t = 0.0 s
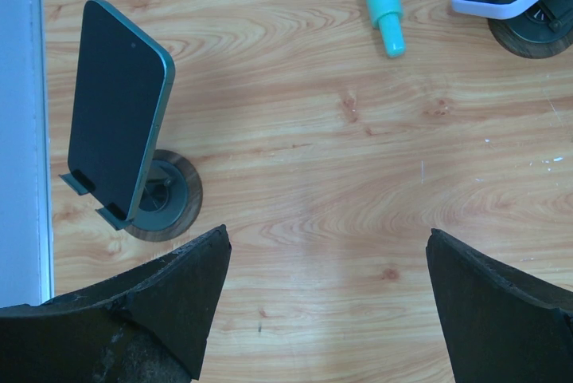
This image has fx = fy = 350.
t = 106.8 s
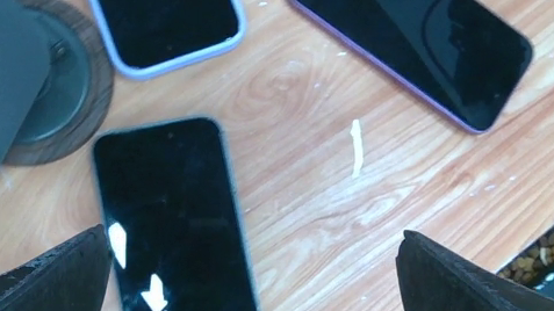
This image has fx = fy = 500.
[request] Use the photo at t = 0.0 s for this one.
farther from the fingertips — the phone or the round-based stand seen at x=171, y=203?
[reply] the round-based stand
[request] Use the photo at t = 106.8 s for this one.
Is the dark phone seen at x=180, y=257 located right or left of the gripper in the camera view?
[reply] left
